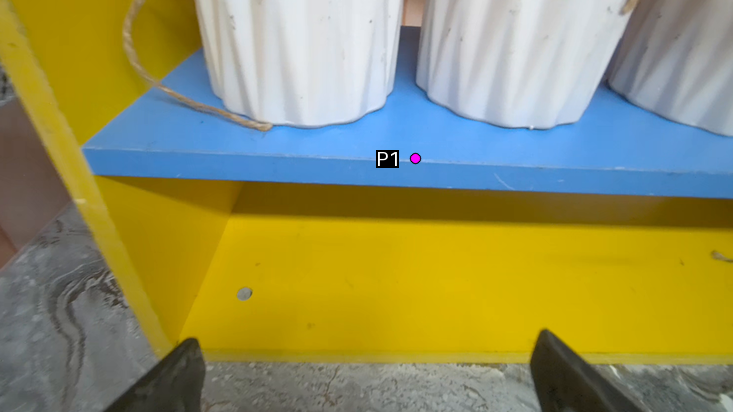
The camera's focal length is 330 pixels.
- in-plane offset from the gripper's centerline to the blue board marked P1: 2cm right, 3cm up
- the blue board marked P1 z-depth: 12cm
